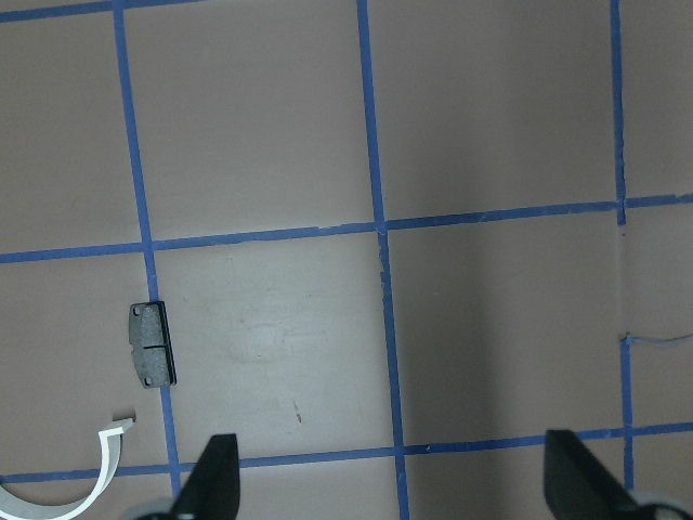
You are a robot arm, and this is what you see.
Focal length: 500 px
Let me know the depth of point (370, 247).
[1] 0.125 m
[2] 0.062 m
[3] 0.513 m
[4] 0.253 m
[3]

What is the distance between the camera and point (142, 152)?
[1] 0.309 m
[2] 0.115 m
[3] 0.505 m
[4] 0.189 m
[3]

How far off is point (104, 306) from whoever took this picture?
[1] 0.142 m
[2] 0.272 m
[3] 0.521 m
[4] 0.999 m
[3]

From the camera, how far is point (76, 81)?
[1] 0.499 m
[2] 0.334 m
[1]

